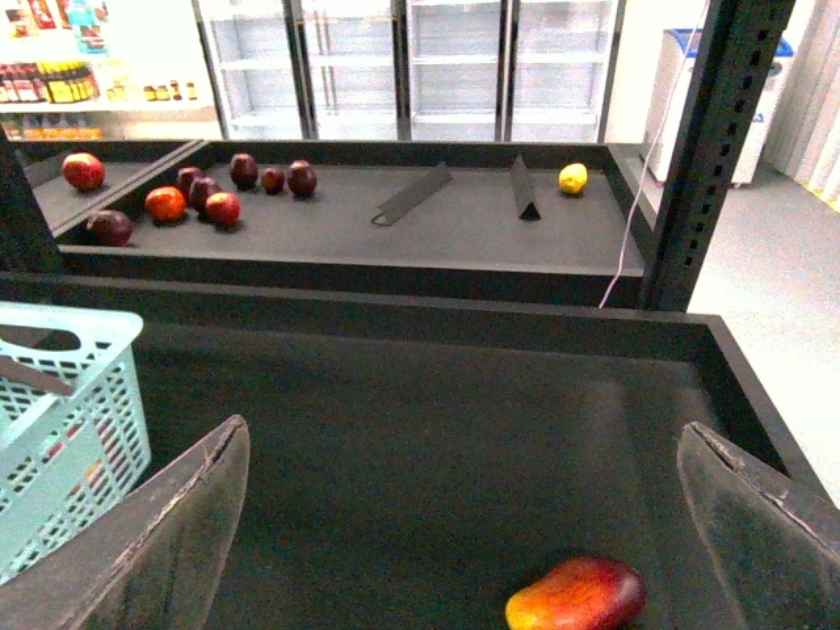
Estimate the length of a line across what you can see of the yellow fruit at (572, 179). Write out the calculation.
Physical span: about 8.3 cm
Opposite edges: (572, 163), (572, 196)
Span in the image = 196 - 163 = 33 px
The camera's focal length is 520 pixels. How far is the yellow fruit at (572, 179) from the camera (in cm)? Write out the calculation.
Distance = focal length * physical span / span in the image = 520 * 8.3 / 33 = 130.8 cm
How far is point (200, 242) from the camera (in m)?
1.122
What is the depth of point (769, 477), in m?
0.081
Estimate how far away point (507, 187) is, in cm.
138.7
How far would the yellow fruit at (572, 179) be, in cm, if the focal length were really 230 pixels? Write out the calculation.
Distance = focal length * physical span / span in the image = 230 * 8.3 / 33 = 57.8 cm
